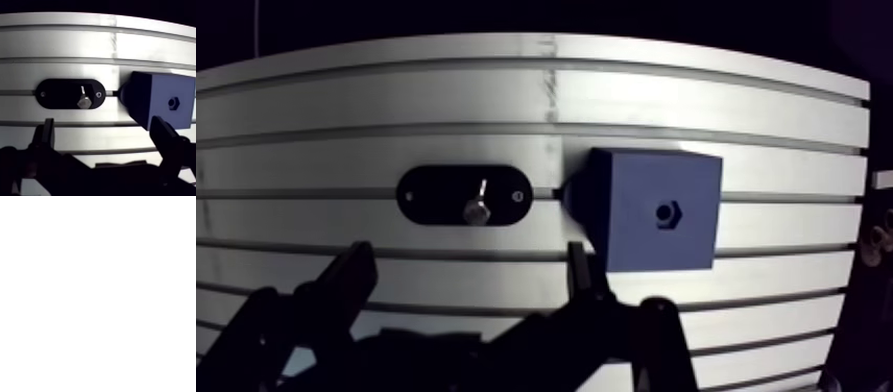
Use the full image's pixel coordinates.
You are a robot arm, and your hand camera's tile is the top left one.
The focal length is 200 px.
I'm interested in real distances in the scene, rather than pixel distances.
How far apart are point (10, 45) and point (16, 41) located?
0.011 meters

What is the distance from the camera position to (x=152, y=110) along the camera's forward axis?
0.836 feet

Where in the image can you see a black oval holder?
(70,94)

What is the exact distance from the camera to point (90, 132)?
0.320 m

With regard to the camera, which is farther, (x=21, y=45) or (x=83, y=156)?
(x=83, y=156)

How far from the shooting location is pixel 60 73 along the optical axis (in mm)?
293

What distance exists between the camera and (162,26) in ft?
1.011

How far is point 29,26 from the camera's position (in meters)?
0.276

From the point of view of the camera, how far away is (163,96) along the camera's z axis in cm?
25.4

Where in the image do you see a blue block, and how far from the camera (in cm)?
[163,99], 25.5 cm

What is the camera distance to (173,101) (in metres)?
0.268

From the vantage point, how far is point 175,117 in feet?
0.867

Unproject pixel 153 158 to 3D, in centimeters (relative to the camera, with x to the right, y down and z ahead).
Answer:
(10.6, 11.1, 35.3)

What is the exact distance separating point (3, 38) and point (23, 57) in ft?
0.142

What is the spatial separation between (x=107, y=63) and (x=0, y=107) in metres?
0.180

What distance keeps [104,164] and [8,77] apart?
0.215 meters

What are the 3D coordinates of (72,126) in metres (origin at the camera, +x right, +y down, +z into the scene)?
(-0.040, 0.046, 0.315)

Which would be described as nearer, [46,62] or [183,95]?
[183,95]
